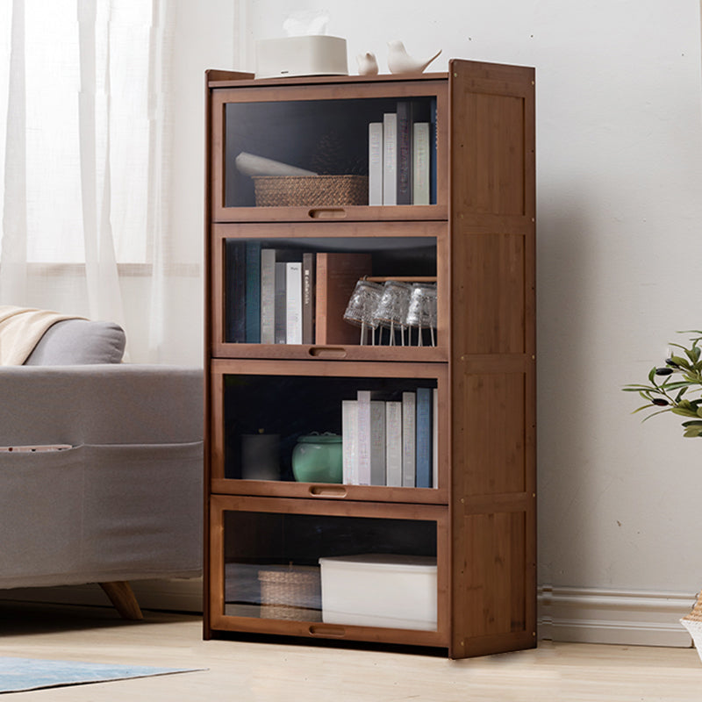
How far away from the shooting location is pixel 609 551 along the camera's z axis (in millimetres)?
4742

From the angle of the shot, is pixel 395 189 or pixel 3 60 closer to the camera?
pixel 395 189

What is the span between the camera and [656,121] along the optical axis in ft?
15.4

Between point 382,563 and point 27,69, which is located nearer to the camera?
point 382,563

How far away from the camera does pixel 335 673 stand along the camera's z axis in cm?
402

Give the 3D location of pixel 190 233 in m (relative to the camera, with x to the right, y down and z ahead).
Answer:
(-0.45, -0.33, 5.52)

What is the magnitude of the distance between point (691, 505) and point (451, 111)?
114 cm

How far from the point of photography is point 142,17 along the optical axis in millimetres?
5578

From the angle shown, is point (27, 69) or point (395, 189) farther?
point (27, 69)

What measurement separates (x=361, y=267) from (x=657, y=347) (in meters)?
0.78

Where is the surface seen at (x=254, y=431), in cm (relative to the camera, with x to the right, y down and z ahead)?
(-23, 19, 460)

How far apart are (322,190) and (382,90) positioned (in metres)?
0.28

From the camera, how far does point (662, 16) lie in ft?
15.4

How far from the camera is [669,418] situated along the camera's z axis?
185 inches

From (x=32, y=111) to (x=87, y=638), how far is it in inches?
70.0

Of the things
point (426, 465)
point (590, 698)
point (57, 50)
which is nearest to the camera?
point (590, 698)

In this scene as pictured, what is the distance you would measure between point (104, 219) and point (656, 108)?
5.59 ft

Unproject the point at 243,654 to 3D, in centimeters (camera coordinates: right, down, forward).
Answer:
(-24, 67, 432)

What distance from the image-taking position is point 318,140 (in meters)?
4.54

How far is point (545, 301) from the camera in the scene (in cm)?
484

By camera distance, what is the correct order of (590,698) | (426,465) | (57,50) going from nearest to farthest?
(590,698) < (426,465) < (57,50)

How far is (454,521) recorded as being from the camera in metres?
4.25

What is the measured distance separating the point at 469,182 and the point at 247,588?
109cm
